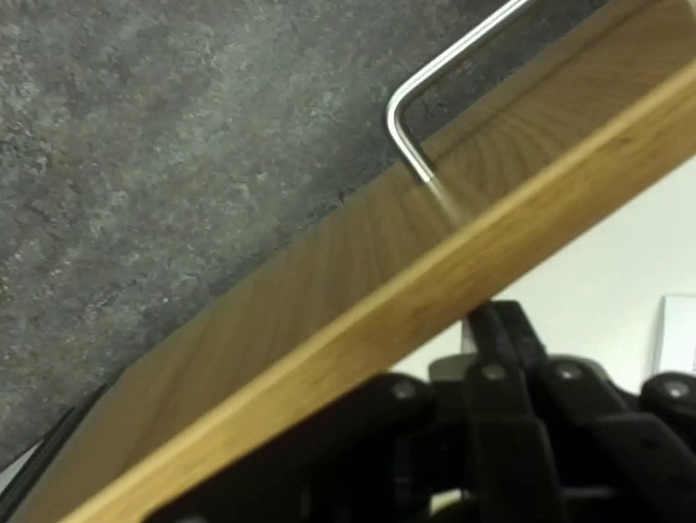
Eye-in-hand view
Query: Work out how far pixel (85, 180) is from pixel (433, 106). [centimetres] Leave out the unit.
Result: 53.9
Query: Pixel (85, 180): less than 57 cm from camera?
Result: no
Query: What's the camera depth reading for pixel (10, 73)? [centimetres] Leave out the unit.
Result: 96.3
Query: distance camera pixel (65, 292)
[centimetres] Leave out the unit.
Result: 104.9
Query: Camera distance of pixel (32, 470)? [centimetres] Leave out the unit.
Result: 79.1
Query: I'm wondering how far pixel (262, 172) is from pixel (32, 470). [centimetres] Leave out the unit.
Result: 50.3
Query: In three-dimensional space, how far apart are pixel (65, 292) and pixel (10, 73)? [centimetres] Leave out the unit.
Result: 33.7
